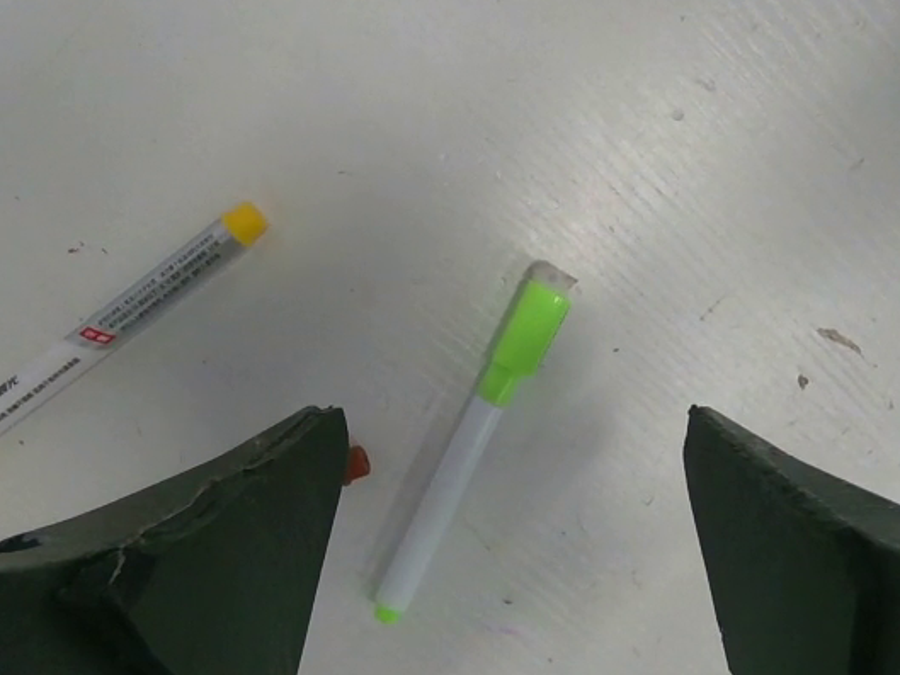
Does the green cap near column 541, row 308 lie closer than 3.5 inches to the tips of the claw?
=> Yes
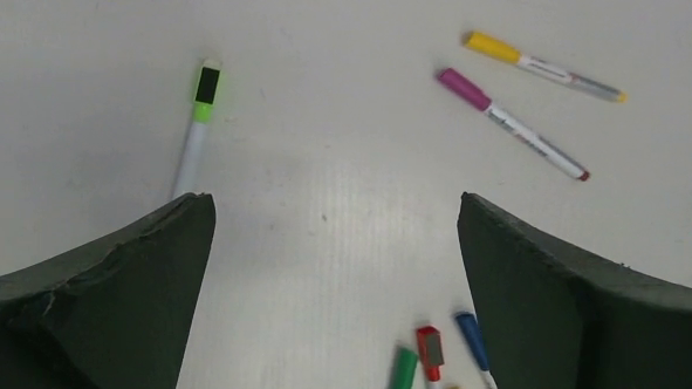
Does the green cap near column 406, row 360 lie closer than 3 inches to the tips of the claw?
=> No
